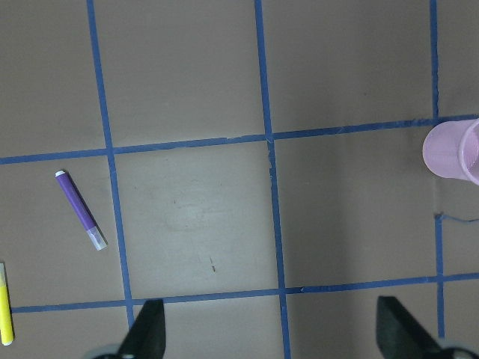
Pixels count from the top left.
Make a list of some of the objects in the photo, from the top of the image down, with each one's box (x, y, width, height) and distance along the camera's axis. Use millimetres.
1. pink cup: [423, 119, 56, 66]; 429 mm
2. purple marker: [55, 171, 52, 80]; 522 mm
3. yellow marker: [0, 263, 13, 83]; 552 mm

